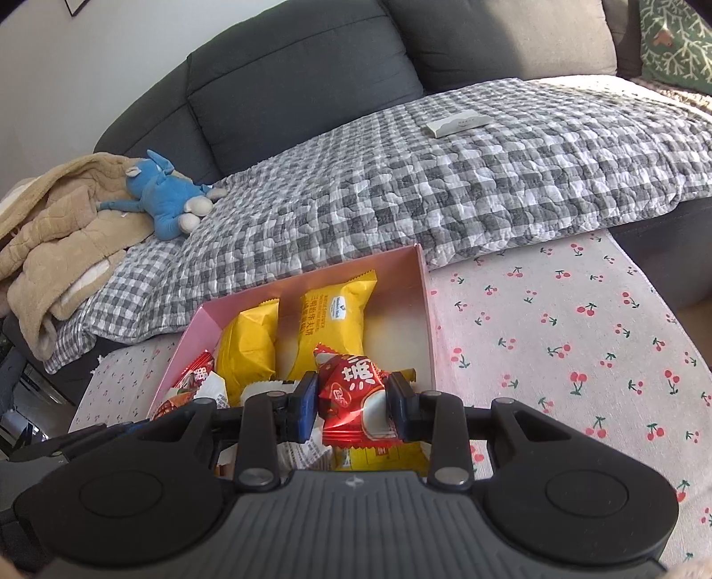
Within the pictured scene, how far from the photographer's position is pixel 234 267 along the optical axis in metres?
0.388

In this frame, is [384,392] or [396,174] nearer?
[384,392]

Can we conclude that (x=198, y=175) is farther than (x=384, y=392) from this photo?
Yes

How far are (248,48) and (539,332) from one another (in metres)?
0.900

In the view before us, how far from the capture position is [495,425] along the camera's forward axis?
80 millimetres

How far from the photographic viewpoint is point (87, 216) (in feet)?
2.170

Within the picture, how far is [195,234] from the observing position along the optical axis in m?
0.523

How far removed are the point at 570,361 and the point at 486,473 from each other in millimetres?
97

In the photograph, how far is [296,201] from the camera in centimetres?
40.3

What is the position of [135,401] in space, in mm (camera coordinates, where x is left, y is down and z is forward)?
(286, 130, 353)

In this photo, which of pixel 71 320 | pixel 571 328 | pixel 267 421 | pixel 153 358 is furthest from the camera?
pixel 71 320

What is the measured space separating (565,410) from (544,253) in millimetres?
159

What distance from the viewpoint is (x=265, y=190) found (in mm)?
544

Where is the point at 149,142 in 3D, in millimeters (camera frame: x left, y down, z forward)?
(616, -485, 779)

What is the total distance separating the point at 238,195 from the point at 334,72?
37.0 cm

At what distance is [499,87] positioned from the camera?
53.4cm

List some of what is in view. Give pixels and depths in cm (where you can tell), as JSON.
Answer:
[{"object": "red packet", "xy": [352, 397], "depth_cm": 12.7}, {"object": "cherry tablecloth", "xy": [579, 334], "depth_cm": 20.0}, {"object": "pink-lined box", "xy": [425, 312]}, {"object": "beige blanket", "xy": [54, 236]}]

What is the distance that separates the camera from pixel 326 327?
0.239 meters
